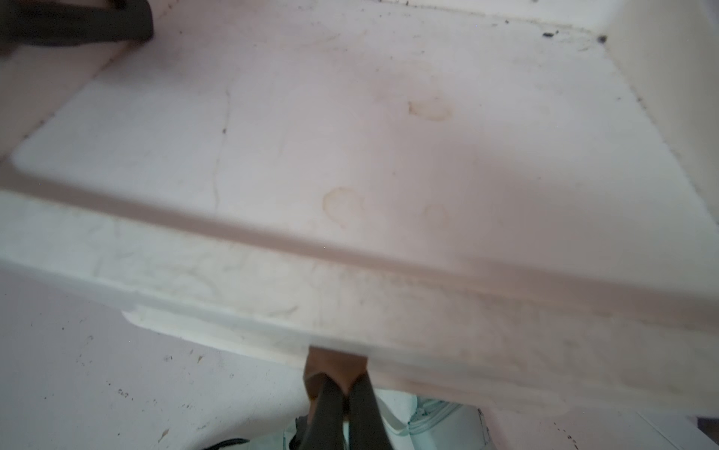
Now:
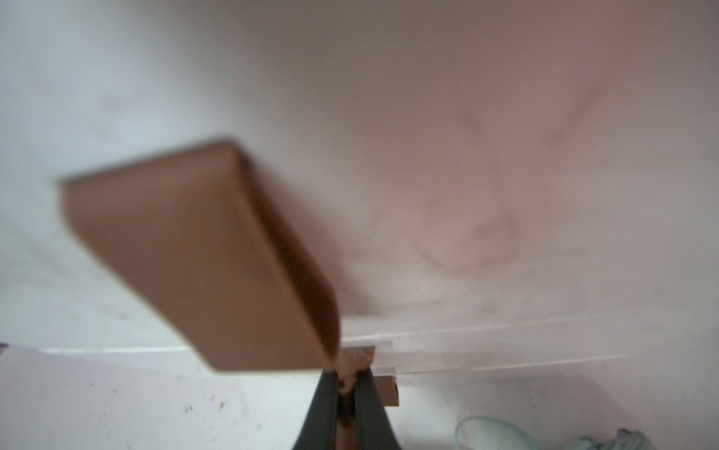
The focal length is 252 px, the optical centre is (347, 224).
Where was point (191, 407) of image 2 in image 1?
[171, 357]
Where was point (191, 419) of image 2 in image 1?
[171, 366]
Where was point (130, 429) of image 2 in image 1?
[110, 370]
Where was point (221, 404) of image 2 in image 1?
[199, 357]
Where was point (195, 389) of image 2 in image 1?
[175, 343]
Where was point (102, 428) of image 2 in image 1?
[78, 367]
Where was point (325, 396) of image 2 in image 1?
on the gripper
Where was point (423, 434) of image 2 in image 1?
hidden
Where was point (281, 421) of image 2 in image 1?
[250, 373]
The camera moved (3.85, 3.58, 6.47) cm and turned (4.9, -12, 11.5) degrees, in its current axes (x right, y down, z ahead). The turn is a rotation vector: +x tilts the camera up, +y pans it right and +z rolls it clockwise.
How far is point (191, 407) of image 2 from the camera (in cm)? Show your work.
Match in image 1: (171, 357)
Lens distortion: small, but non-square pixels can throw off triangulation
Depth by eye ≈ 21.9 cm
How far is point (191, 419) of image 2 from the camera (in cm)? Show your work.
Match in image 1: (171, 366)
Lens distortion: small, but non-square pixels can throw off triangulation
Depth by eye ≈ 21.3 cm
